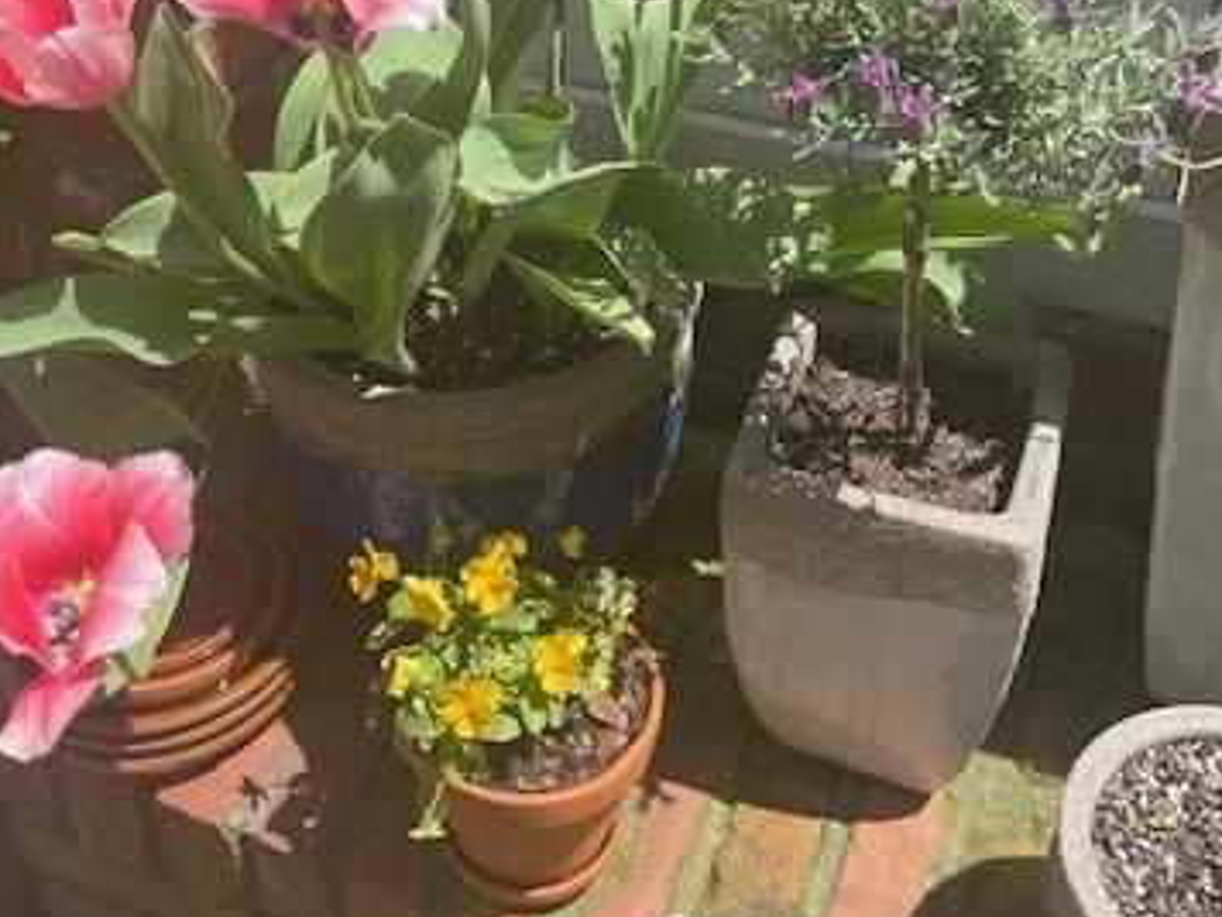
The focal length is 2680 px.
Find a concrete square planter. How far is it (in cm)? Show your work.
Pixel: (883, 575)
Opposite edges: (863, 771), (894, 321)
Size in pixels = √((894 - 863)² + (771 - 321)²) = 451 px
True size ≈ 22.2 cm
Distance = focal length · true size / size in pixels = 2680 · 22.2 / 451 = 131.9 cm
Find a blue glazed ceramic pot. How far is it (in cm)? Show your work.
Pixel: (485, 448)
Opposite edges: (286, 461), (681, 434)
Size in pixels = √((681 - 286)² + (461 - 434)²) = 396 px
True size ≈ 20.2 cm
Distance = focal length · true size / size in pixels = 2680 · 20.2 / 396 = 136.7 cm
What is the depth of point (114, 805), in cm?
142.1
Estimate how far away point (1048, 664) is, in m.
1.474
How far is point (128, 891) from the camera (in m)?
1.456
